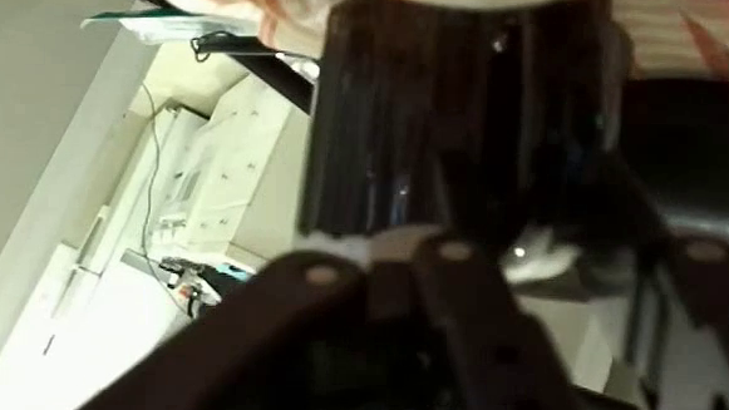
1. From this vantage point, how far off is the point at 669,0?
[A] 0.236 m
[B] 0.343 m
[A]
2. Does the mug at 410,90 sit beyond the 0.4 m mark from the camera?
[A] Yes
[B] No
[B]
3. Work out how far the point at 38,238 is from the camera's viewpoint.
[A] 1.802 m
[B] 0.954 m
[A]
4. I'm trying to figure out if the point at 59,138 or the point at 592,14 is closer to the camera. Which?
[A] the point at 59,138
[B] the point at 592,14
[B]
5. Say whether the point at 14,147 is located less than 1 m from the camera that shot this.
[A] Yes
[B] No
[B]
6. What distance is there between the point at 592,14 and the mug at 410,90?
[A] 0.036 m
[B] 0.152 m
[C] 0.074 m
[A]
